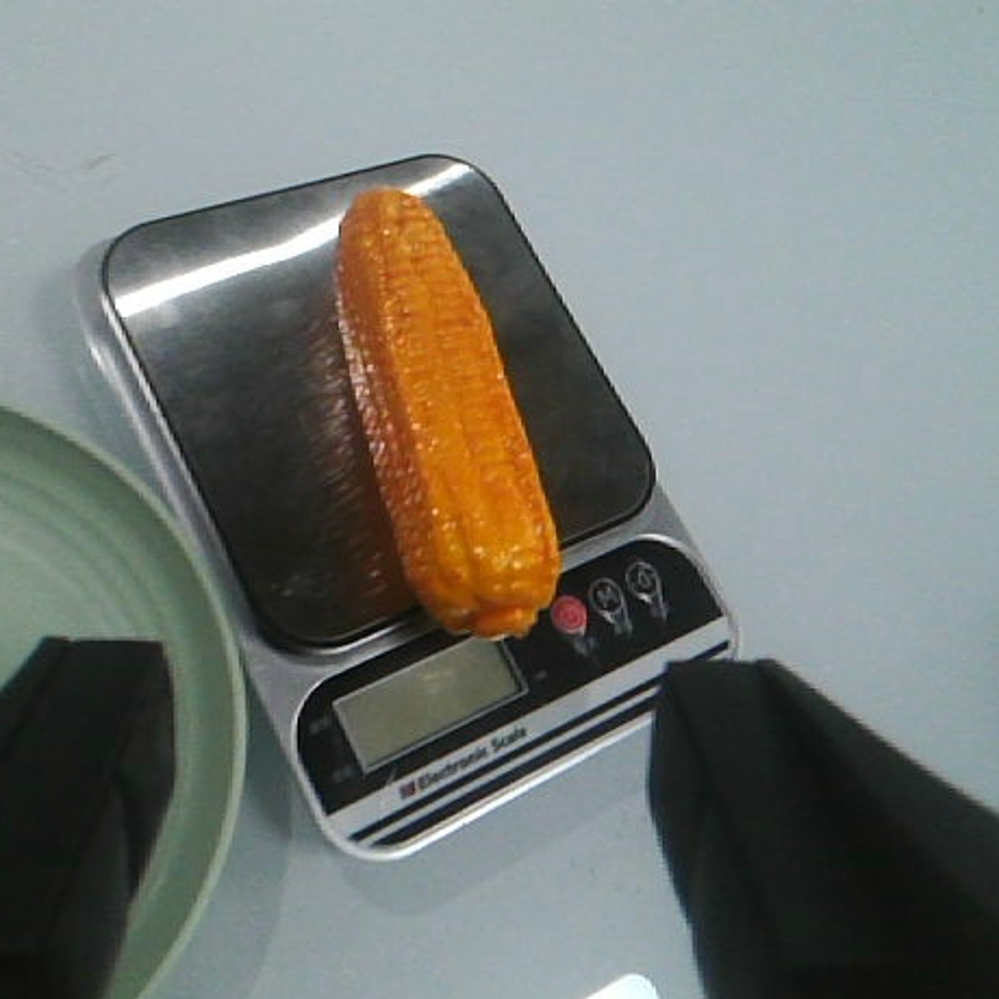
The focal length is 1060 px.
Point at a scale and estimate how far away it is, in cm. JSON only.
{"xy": [411, 726], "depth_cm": 29.5}
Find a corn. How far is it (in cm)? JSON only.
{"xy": [444, 428], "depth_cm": 27.4}
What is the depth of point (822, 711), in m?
0.096
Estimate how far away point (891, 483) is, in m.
0.406
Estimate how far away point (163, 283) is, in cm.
31.1
